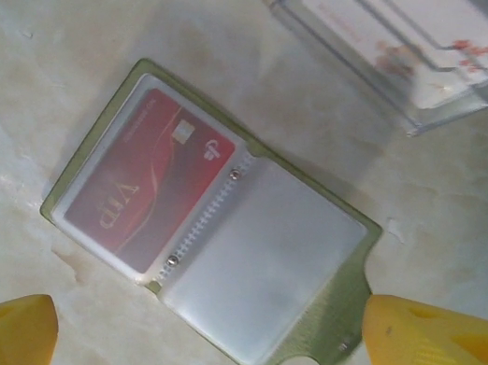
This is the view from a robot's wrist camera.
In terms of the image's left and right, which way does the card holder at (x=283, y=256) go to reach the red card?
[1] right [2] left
[2] left
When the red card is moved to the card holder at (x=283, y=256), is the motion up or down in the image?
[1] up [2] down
[2] down
